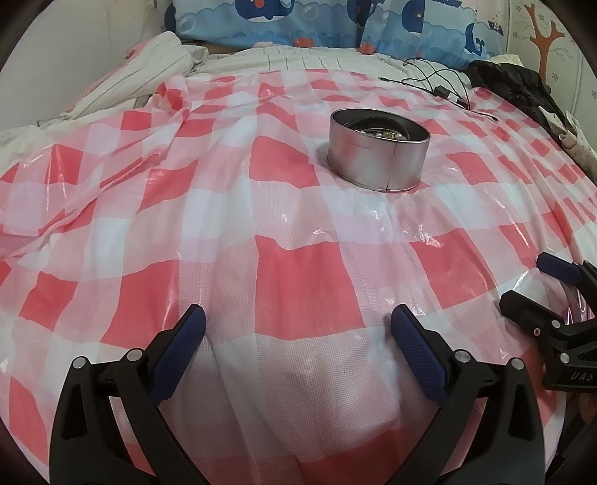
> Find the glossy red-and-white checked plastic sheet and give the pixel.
column 298, row 291
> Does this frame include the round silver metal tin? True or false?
True.
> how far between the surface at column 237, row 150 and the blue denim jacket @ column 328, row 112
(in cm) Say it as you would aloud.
Not in the image.
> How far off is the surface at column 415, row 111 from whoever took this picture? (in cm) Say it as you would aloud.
Thirty-two centimetres.
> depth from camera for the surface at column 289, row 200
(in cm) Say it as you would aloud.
Sixteen centimetres.
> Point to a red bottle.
No red bottle in view.
